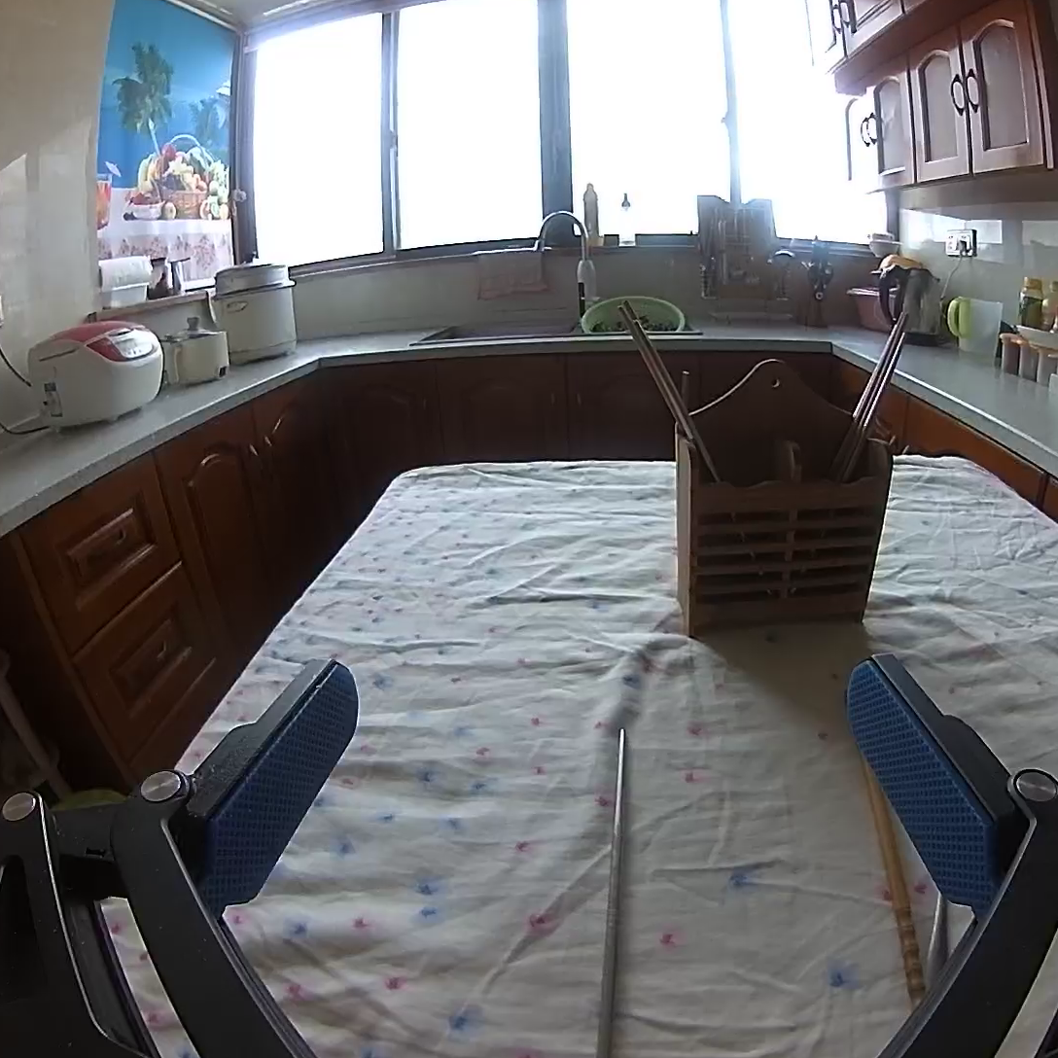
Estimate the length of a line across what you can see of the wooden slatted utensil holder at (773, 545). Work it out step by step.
True size ≈ 18.6 cm
Edges: (782, 364), (785, 621)
Apparent size = sqrt((785 - 782)^2 + (621 - 364)^2) = 257 px
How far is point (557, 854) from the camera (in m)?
0.24
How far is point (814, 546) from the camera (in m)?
0.39
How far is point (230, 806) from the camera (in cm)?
6.1
